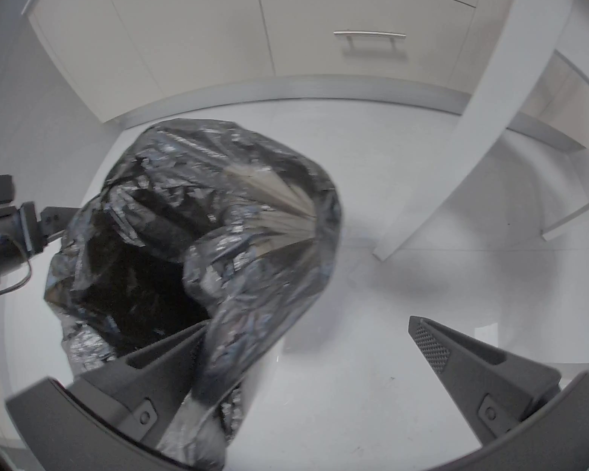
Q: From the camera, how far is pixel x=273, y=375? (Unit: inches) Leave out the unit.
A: 11.5
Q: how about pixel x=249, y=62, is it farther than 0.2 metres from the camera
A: Yes
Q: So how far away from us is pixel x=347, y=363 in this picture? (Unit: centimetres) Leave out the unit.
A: 28.3
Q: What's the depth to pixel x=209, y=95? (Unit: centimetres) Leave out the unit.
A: 53.4
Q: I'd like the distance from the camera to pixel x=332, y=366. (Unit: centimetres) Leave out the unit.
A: 28.5
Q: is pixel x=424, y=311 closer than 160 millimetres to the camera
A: No
